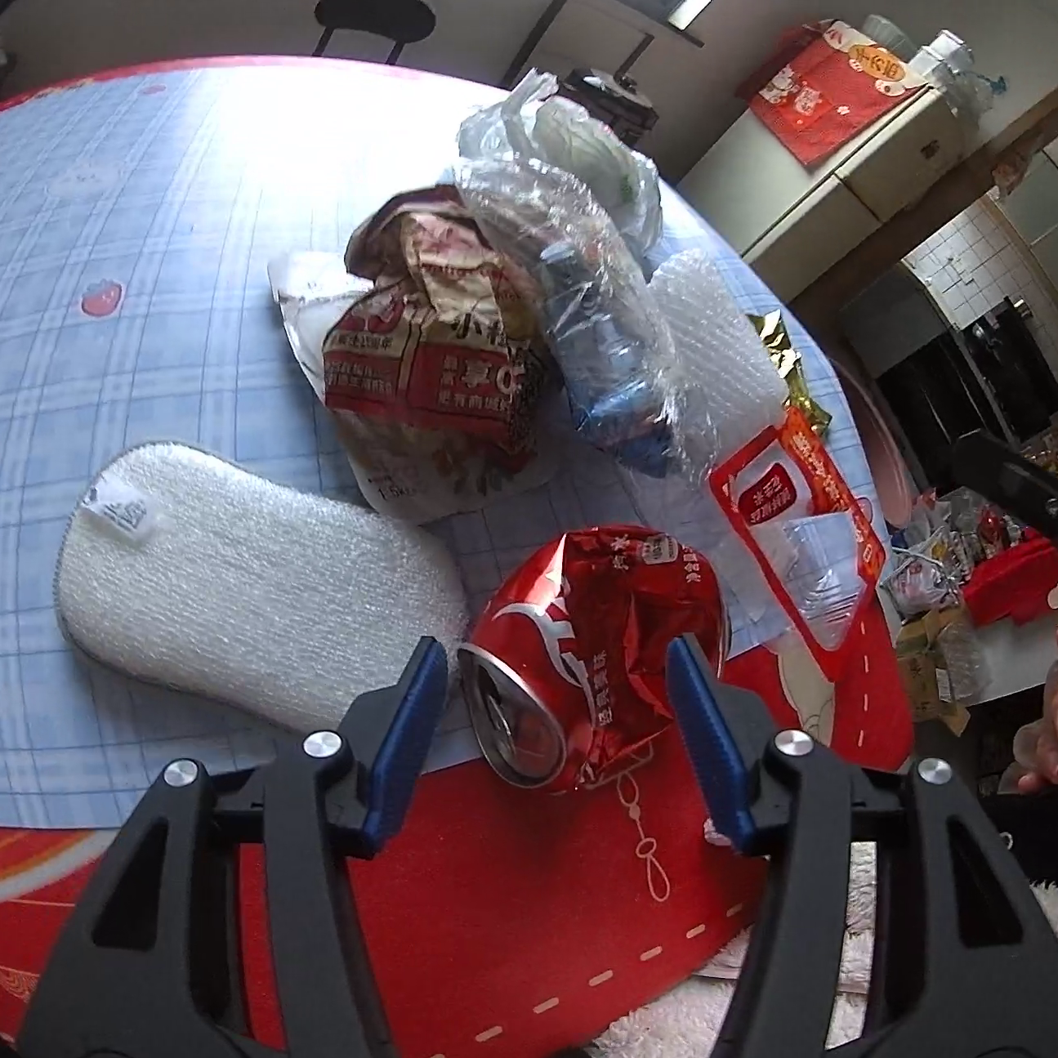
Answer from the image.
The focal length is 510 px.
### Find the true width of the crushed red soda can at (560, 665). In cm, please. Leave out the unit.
10.5

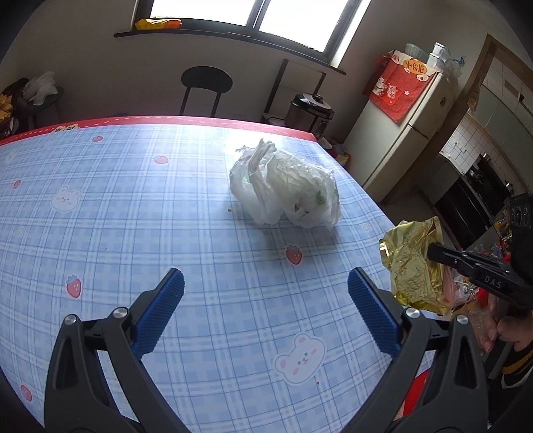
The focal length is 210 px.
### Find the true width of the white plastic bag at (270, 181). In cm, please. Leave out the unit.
9.9

